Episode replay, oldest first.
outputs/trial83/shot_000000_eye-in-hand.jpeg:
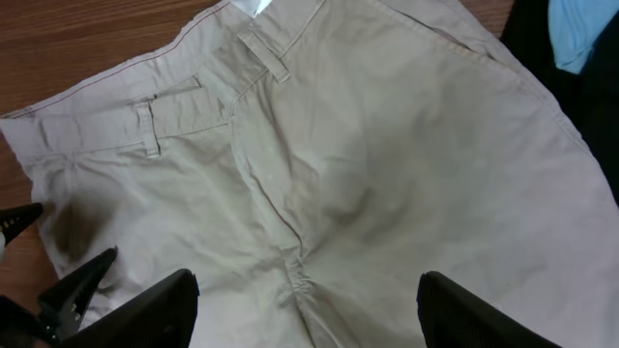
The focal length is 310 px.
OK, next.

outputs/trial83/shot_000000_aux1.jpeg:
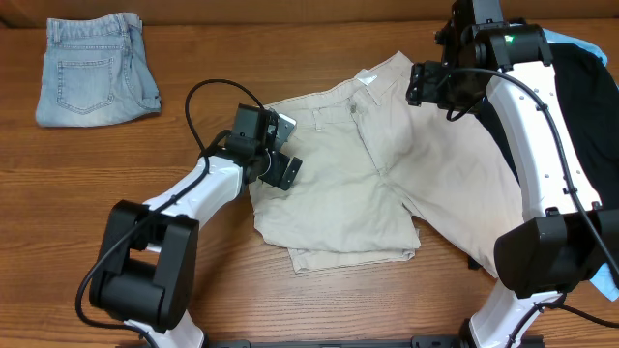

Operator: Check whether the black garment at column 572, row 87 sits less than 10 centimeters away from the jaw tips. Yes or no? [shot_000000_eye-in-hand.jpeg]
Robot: no
